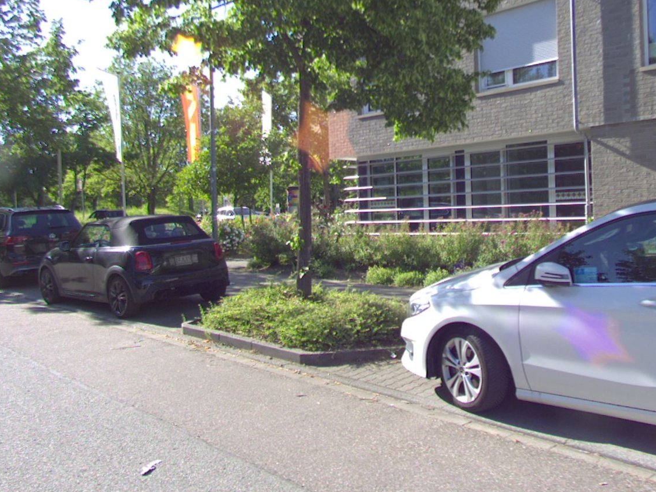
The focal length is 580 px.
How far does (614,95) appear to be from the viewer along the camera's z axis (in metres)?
10.9

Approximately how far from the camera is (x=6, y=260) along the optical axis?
40.6 feet

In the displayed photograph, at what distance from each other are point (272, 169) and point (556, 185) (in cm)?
1094

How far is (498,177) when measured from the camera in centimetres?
1336

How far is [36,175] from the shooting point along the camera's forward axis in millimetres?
43276

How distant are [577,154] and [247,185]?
11.6 metres

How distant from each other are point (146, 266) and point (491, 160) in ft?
29.3

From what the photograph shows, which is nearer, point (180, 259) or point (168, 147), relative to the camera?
point (180, 259)

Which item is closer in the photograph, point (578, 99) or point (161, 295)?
point (161, 295)

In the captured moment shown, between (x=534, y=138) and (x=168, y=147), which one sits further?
(x=168, y=147)

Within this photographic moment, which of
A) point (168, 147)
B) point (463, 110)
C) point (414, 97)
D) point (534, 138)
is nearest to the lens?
point (414, 97)

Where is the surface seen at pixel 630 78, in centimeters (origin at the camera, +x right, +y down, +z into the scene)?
(590, -316, 1066)

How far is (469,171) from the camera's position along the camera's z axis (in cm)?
1417

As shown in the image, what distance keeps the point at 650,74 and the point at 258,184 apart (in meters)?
13.4

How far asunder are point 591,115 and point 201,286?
324 inches

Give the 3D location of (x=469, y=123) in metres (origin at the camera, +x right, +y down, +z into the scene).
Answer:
(1.49, -1.26, 5.92)

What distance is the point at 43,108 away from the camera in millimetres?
17906

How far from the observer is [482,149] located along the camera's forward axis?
13853 millimetres

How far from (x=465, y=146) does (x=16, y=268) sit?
33.5ft

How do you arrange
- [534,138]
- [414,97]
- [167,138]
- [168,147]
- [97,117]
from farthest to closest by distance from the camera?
[168,147], [167,138], [97,117], [534,138], [414,97]

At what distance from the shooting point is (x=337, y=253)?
472 inches

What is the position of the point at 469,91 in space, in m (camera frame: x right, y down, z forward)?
(1.41, -1.50, 5.59)

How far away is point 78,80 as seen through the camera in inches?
695
